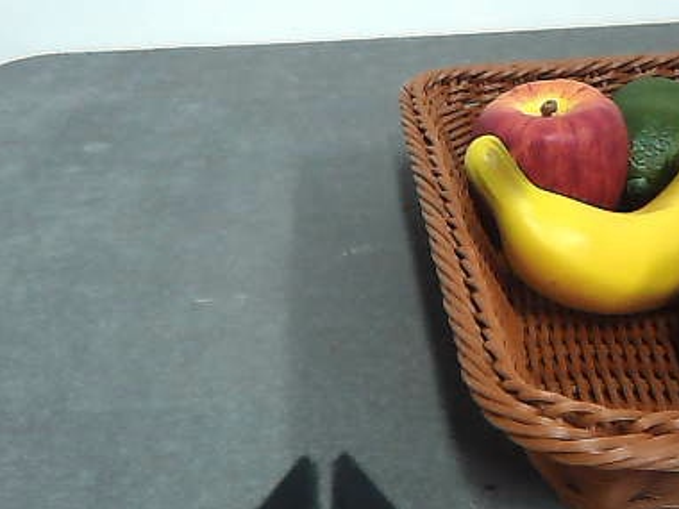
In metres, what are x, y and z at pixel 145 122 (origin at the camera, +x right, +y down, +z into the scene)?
(-0.135, -0.092, 0.566)

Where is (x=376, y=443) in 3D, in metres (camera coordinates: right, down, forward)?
(0.013, 0.068, 0.288)

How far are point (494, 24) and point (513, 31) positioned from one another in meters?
0.018

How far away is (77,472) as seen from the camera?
0.280 m

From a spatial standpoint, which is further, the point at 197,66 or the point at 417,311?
the point at 197,66

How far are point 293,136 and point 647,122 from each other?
22.9 cm

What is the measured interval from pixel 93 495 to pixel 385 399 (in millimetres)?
110

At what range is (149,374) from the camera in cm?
32.6

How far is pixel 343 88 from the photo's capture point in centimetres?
61.0

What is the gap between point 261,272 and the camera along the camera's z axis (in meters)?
0.390

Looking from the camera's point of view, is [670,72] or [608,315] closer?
[608,315]

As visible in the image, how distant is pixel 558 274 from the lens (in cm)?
30.0

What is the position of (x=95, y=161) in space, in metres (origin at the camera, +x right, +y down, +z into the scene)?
(-0.152, -0.058, 0.507)

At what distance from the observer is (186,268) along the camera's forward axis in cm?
39.3

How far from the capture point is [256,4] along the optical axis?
0.690 meters

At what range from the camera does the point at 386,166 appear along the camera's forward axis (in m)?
0.485

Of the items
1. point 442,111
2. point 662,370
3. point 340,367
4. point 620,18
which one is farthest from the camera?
point 620,18

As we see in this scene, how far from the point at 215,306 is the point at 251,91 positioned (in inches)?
11.23

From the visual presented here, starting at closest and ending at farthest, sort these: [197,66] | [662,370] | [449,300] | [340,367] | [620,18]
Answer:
1. [449,300]
2. [662,370]
3. [340,367]
4. [197,66]
5. [620,18]

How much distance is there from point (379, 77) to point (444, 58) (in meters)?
0.069

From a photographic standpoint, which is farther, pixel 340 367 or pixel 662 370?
pixel 340 367

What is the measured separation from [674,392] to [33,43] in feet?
1.964

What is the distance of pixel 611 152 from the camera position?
34.4 cm
